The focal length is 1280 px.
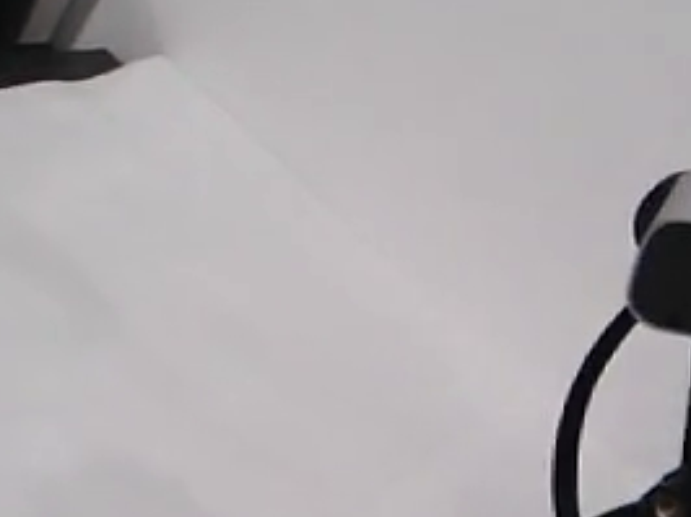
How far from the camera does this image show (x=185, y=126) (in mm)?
799

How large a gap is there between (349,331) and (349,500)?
0.486ft

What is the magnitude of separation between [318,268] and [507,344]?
133mm

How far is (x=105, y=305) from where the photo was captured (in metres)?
0.589

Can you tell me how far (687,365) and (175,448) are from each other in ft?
1.120

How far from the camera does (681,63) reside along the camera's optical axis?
710mm

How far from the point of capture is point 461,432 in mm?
689

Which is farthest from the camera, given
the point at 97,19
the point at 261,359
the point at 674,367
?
the point at 97,19

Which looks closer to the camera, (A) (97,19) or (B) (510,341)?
(B) (510,341)

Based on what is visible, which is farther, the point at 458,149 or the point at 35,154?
the point at 458,149

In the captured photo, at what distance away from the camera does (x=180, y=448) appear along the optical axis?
1.757 feet

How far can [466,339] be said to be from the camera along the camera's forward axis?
78.6 centimetres

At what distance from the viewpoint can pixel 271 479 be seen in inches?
21.83

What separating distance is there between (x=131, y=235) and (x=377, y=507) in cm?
19.0

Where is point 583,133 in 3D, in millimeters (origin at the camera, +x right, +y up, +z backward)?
(136, 71, -742)

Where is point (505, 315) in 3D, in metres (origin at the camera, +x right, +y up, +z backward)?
(0.098, -0.035, -0.786)

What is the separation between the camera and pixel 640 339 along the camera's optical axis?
0.753m

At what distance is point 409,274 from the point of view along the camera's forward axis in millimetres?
808

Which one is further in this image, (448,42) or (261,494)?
(448,42)

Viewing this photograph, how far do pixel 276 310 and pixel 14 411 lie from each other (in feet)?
0.683

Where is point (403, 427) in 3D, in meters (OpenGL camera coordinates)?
(0.030, -0.087, -0.657)

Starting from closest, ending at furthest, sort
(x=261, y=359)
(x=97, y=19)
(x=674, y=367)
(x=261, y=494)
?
1. (x=261, y=494)
2. (x=261, y=359)
3. (x=674, y=367)
4. (x=97, y=19)

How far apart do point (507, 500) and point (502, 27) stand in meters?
0.274
